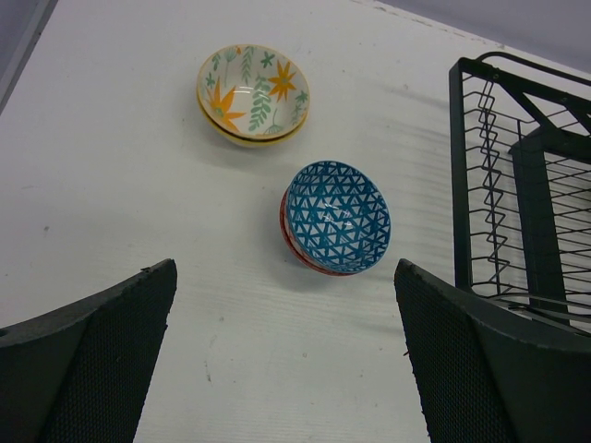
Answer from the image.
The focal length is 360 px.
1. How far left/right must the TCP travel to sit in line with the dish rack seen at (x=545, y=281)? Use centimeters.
Something like 30.5 cm to the right.
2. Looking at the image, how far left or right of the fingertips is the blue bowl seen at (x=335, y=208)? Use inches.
Something like 1.9 in to the right.
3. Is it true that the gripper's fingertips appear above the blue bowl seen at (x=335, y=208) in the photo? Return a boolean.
False.
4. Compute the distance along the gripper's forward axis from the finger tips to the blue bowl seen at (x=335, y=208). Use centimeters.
About 20.4 cm.
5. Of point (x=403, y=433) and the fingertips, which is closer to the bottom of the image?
Point (x=403, y=433) is nearer the bottom of the image than the fingertips.
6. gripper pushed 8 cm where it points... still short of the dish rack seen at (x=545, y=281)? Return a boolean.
True
